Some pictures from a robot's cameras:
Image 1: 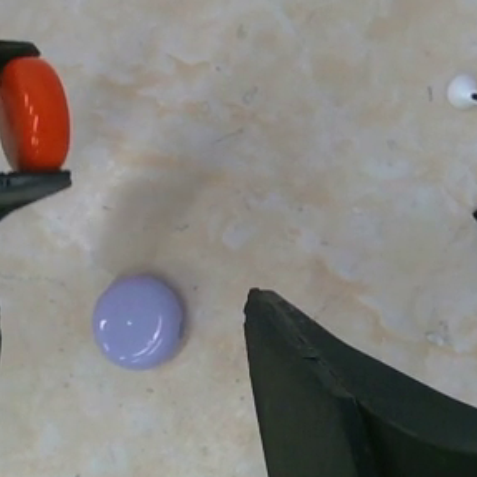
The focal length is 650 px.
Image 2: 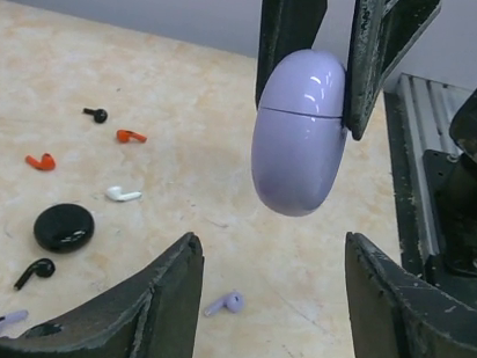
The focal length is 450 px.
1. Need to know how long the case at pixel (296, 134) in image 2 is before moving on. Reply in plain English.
End to end, the case at pixel (296, 134) in image 2 spans about 5cm.
